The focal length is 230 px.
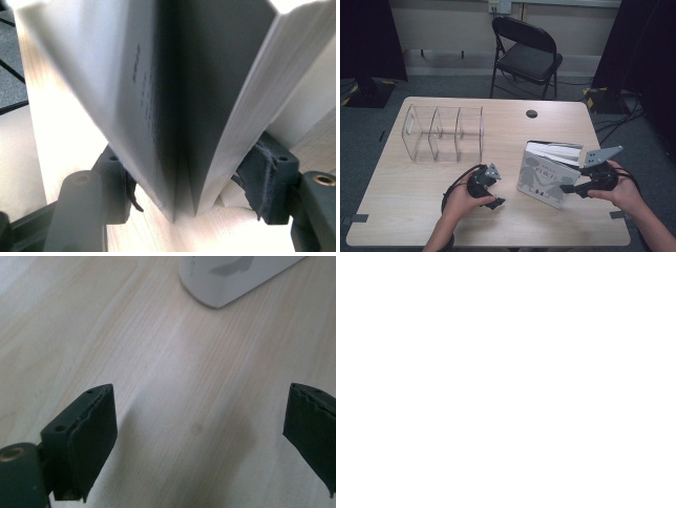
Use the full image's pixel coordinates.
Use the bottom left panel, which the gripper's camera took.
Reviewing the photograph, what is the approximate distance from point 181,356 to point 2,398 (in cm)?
9.7

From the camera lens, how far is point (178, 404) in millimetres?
121

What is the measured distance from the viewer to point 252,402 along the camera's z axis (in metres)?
0.121

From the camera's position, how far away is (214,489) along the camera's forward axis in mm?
108

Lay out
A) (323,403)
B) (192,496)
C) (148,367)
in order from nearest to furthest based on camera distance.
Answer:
(323,403) → (192,496) → (148,367)

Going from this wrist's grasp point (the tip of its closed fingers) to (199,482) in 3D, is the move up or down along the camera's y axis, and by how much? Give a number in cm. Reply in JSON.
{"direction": "down", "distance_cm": 4.1}

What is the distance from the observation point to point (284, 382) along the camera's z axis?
125mm

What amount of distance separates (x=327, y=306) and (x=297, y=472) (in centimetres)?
10.6

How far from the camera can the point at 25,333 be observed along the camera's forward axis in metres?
0.134

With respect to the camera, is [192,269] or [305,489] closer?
[305,489]

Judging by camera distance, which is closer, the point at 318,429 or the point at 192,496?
the point at 318,429

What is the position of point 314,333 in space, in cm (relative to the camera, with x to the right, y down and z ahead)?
(9.0, -3.0, 13.5)

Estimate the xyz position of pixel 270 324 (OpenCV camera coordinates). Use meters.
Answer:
(0.063, -0.035, 0.137)

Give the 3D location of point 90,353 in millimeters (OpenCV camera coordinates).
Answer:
(-43, -16, 130)

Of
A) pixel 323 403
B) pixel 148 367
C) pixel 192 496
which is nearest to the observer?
pixel 323 403

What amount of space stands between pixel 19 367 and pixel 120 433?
0.067 m

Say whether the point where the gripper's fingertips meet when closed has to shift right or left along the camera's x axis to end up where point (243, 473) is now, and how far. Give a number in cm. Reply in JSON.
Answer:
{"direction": "right", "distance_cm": 2.2}

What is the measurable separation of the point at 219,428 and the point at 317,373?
6.7 centimetres

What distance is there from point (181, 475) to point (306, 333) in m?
0.111

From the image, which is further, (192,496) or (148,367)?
(148,367)

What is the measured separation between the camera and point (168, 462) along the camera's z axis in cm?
11.2

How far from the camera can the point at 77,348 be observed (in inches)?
5.17

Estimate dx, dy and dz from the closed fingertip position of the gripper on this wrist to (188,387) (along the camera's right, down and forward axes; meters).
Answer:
(-0.004, -0.004, 0.011)

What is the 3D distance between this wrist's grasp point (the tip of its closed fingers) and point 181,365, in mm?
24

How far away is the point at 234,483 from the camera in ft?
0.357

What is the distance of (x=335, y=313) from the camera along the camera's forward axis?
139mm

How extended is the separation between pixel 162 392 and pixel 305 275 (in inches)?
4.98
